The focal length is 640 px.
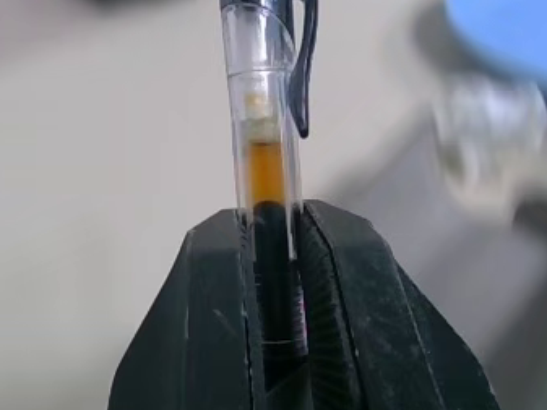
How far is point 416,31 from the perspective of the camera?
0.426 metres

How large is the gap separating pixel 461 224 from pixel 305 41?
185 millimetres

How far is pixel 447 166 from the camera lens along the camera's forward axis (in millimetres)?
320

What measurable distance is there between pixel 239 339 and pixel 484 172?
27.4 cm

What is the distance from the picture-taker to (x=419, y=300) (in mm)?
73

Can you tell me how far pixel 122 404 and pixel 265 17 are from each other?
7.0cm

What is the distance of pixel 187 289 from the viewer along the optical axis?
0.076 meters

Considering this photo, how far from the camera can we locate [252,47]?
0.106 meters

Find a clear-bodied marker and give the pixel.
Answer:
[263, 23]

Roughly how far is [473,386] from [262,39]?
2.55 inches

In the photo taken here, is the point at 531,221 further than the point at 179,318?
Yes

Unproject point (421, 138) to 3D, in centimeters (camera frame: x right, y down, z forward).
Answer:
(6.3, -2.9, 28.2)

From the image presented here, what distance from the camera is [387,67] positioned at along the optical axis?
1.296 ft

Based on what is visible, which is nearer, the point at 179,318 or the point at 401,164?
the point at 179,318

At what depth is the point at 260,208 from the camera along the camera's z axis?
95mm

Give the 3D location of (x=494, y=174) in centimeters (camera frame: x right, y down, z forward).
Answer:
(10.6, -1.5, 31.8)

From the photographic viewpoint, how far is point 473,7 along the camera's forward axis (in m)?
0.428

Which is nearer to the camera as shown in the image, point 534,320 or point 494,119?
point 534,320
